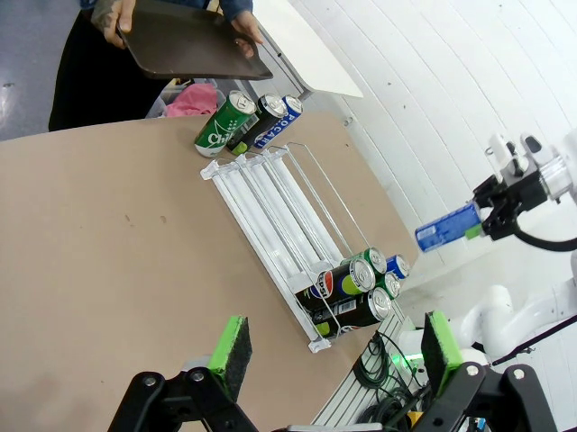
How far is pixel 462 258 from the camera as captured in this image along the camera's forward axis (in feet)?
5.737

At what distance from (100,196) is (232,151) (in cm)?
29.1

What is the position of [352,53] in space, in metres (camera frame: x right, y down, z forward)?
(0.372, -0.971, 1.710)

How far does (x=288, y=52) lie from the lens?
1.121 meters

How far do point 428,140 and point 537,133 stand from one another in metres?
0.617

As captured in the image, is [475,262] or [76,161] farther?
[475,262]

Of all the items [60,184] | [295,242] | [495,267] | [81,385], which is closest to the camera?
[81,385]

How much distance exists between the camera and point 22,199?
31.8 centimetres

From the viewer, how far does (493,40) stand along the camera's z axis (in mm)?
1249

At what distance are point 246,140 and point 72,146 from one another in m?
0.318

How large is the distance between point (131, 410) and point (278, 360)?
0.446 m

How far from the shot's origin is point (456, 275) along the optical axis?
1.798 metres

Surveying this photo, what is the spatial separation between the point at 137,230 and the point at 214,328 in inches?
6.89

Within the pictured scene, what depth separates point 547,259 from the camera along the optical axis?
142.2 cm

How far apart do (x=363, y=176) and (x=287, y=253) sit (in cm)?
51.5

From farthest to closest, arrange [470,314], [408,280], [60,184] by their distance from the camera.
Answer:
[408,280]
[470,314]
[60,184]

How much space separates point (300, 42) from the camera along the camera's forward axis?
1.276 metres

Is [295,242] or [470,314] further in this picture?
[470,314]

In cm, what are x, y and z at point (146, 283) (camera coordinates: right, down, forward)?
(-18.8, 8.4, 40.1)

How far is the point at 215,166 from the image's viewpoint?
547 mm

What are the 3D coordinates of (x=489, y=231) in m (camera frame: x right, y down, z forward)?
(0.342, 0.019, 0.484)

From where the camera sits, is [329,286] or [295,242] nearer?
[329,286]

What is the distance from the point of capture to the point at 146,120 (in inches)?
20.27
